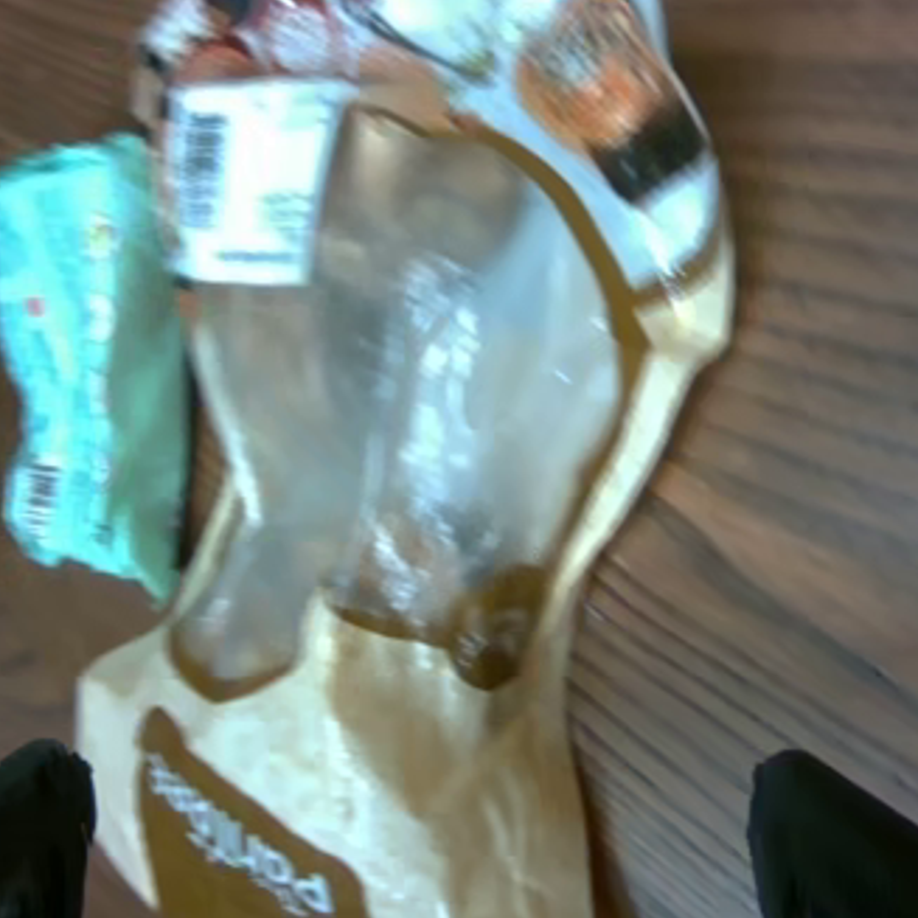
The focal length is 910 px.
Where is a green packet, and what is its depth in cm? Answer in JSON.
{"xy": [77, 279], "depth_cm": 23.1}
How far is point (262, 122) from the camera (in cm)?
17.6
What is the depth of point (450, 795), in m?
0.161
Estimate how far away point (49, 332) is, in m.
0.253
